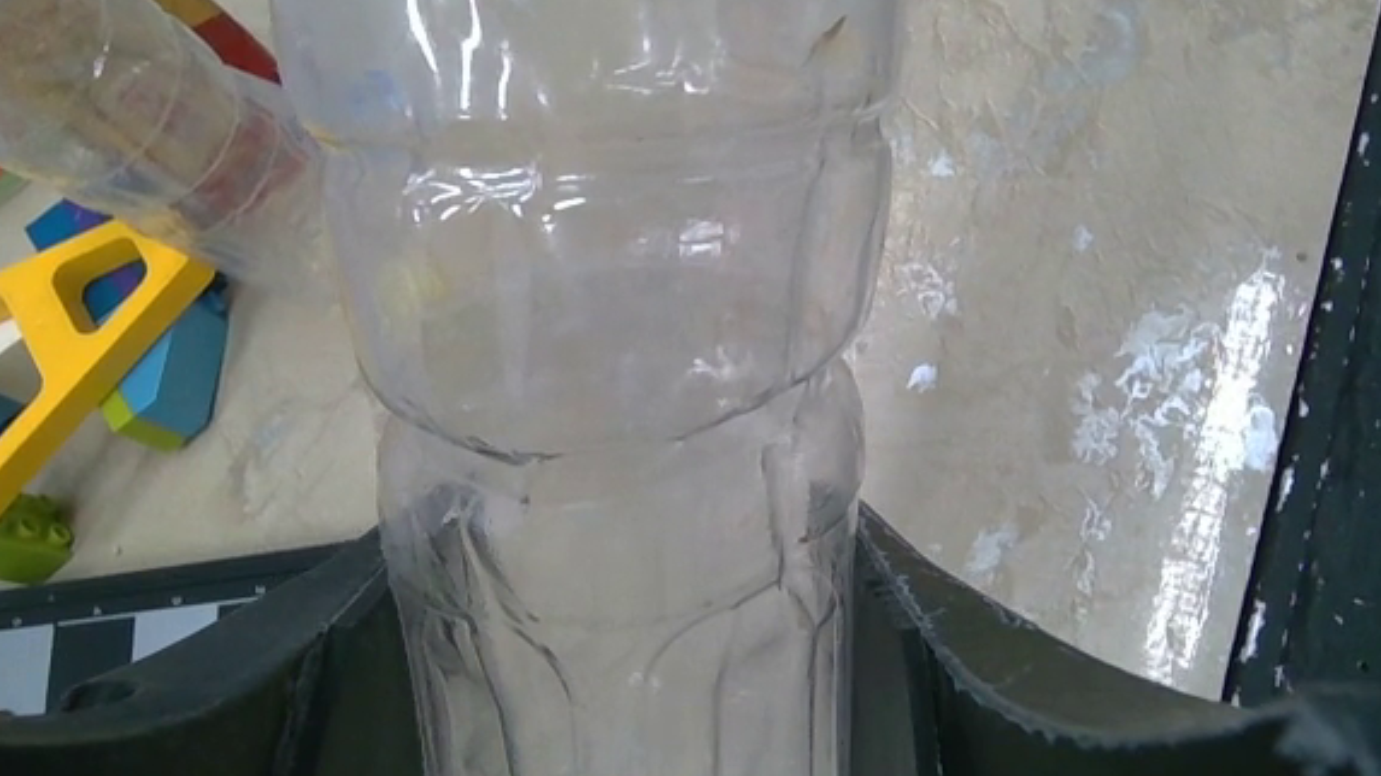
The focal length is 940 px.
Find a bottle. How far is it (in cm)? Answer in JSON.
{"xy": [46, 61], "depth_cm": 23.8}
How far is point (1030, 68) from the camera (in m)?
0.33
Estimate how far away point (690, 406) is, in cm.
8.1
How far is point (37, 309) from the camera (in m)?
0.35
